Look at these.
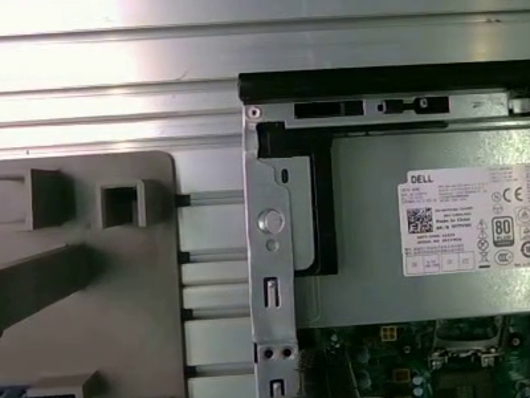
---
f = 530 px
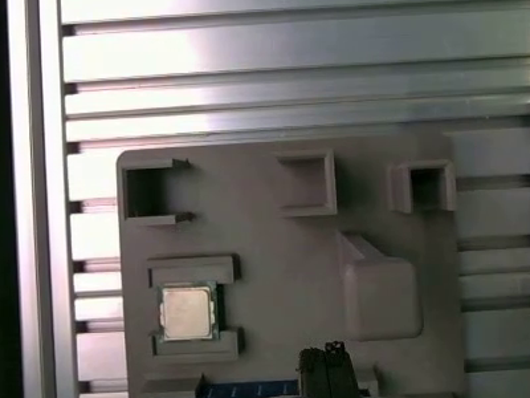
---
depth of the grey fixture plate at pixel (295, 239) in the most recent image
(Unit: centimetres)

34.3 cm

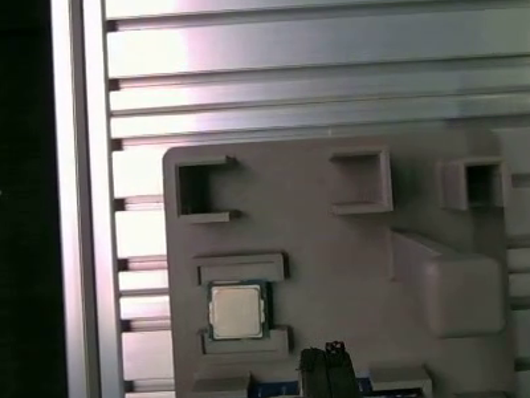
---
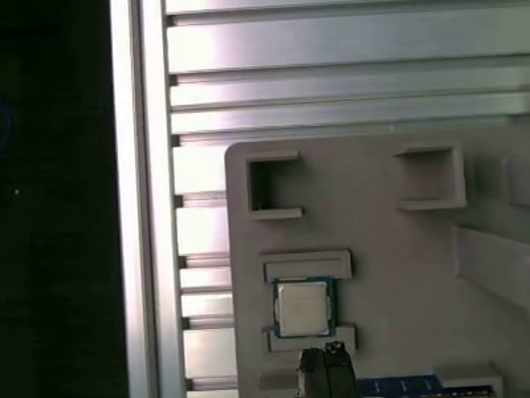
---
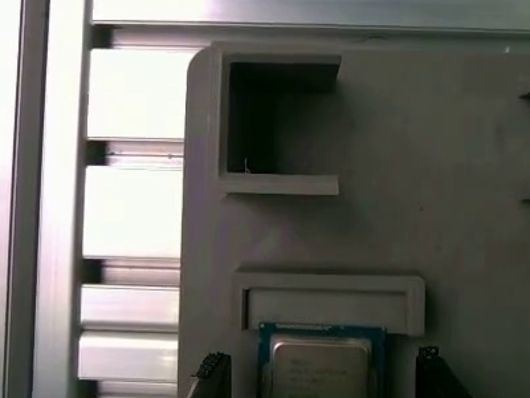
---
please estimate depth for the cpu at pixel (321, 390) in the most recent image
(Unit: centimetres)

15.5 cm

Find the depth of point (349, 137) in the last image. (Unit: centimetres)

16.7 cm

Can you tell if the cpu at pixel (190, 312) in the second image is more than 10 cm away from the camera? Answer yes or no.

yes

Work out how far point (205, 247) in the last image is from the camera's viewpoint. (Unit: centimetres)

17.2 cm

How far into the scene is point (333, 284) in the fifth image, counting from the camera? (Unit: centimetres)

15.9 cm

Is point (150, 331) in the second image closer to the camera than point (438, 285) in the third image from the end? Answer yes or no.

no

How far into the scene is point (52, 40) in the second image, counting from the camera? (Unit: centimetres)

35.6 cm

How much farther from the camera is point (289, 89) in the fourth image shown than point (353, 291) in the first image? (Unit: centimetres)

13.0 cm

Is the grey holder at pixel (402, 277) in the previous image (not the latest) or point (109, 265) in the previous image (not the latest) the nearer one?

the grey holder at pixel (402, 277) in the previous image (not the latest)

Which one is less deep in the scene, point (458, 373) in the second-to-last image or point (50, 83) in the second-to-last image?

point (458, 373) in the second-to-last image

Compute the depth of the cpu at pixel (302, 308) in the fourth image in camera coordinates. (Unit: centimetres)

32.5 cm

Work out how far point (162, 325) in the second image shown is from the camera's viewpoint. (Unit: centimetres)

33.8 cm

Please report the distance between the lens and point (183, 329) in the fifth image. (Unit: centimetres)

17.3 cm

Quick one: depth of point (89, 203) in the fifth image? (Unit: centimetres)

18.1 cm

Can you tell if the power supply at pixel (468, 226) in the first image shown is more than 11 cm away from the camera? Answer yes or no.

yes

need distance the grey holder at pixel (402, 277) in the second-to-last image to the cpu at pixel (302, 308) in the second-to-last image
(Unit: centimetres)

6.7 cm

